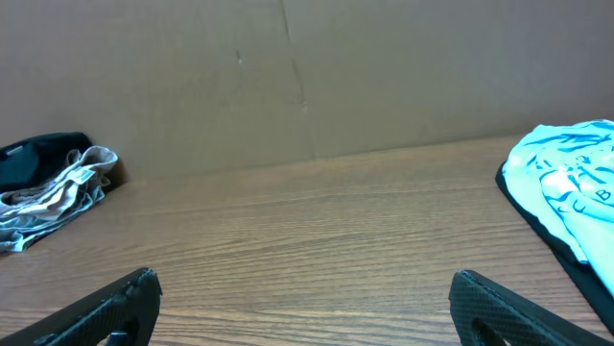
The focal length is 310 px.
What's the lateral misalignment of the shirt at (566, 183) relative to the jaws? right: 31.0 cm
How far must the jaws travel forward to reach the level of the shirt at (566, 183)? approx. 25.9 cm
